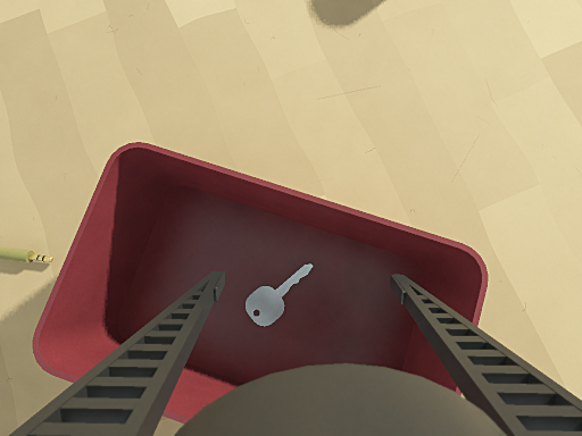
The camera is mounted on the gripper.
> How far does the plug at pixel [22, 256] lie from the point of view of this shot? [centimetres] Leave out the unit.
22.9
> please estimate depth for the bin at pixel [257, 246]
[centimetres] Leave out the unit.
23.3
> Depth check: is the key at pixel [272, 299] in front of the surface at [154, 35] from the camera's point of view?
Yes.
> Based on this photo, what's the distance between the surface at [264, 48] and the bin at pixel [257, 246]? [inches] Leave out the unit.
5.4
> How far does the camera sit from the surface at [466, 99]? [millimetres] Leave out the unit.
251
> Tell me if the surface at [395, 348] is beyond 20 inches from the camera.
No.
